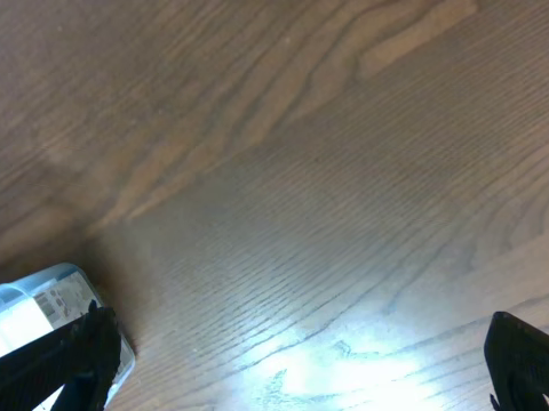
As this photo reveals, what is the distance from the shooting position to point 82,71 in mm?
306

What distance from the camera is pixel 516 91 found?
271 mm

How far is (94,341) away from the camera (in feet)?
0.289

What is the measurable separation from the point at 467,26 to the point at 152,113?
254mm

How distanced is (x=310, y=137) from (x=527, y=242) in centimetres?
19.7

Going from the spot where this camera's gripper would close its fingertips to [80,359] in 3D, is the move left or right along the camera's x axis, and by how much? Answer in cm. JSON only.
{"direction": "left", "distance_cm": 4.9}

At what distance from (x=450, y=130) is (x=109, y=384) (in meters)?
0.278

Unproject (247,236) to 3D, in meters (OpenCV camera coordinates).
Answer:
(-0.022, 0.026, 0.311)

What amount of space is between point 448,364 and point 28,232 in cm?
37.9

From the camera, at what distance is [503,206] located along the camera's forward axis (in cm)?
28.5

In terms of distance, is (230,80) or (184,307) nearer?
(230,80)

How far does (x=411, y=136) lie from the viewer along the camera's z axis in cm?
28.5

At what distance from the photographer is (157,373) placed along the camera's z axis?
1.113ft

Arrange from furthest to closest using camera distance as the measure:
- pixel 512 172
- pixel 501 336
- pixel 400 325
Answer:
pixel 400 325
pixel 512 172
pixel 501 336

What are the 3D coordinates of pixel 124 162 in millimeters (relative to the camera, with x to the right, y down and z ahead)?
(-123, -35, 314)

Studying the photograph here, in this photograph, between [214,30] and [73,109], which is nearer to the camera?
[214,30]

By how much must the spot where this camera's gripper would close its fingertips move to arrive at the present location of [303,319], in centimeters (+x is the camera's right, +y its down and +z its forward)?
(1.8, 6.3, 22.2)

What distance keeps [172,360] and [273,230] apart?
15.0 centimetres

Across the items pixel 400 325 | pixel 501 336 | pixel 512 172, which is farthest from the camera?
pixel 400 325

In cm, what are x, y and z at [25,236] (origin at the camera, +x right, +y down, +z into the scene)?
(-21.2, 2.7, 33.2)

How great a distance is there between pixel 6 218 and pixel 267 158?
0.230m

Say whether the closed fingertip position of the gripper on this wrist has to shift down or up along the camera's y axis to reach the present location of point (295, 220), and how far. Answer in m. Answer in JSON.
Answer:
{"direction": "up", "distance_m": 0.022}

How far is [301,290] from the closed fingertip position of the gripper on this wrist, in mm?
222

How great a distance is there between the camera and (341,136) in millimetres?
291

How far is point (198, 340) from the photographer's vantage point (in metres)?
0.330

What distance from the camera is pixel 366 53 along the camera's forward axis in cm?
28.0

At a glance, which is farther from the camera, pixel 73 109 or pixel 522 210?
pixel 73 109
